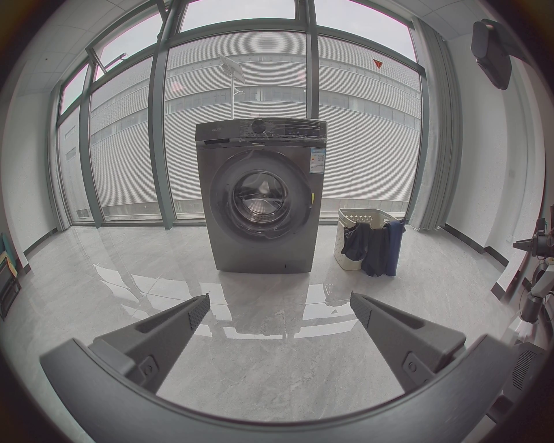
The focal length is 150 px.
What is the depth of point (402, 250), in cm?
107.6
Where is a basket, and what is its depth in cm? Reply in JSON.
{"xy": [356, 214], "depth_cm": 98.8}
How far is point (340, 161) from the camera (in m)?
1.363
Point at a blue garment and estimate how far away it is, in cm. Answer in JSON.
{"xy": [397, 228], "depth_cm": 73.4}
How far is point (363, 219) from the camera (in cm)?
100.4
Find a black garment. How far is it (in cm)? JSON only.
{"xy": [366, 243], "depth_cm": 74.4}
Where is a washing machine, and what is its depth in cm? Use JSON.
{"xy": [260, 168], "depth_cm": 62.5}
